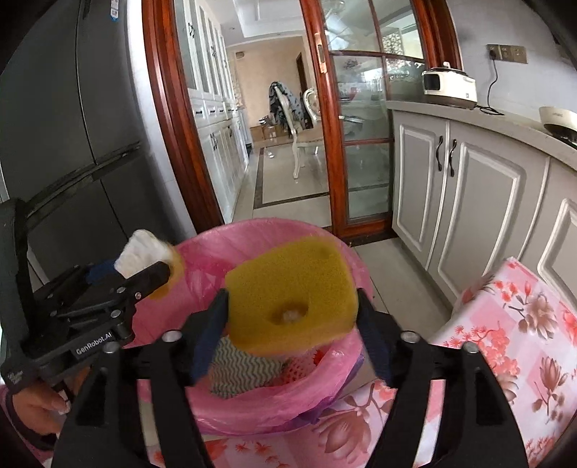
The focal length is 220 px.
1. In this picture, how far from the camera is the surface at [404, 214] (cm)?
99.5 cm
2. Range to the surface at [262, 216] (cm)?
177.9 cm
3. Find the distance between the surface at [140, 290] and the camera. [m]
0.123 m
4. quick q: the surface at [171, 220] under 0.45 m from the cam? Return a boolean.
False
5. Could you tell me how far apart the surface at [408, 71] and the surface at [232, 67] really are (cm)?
406.1 cm
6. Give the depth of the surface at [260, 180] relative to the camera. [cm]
257.7 cm
